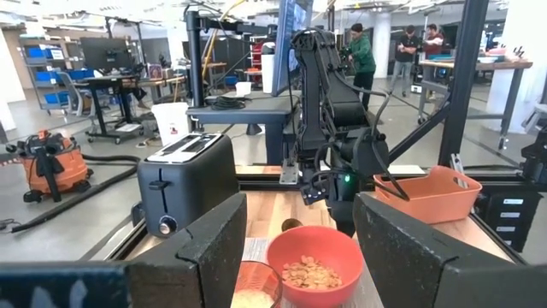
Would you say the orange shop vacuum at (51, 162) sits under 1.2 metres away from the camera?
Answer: no
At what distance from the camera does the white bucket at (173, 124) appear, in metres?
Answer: roughly 3.265 metres
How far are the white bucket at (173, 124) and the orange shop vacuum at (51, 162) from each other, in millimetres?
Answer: roughly 1235 millimetres
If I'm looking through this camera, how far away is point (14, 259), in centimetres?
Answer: roughly 174.3 centimetres
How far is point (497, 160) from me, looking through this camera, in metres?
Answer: roughly 2.936 metres
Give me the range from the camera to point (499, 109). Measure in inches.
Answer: roughly 132.6 inches
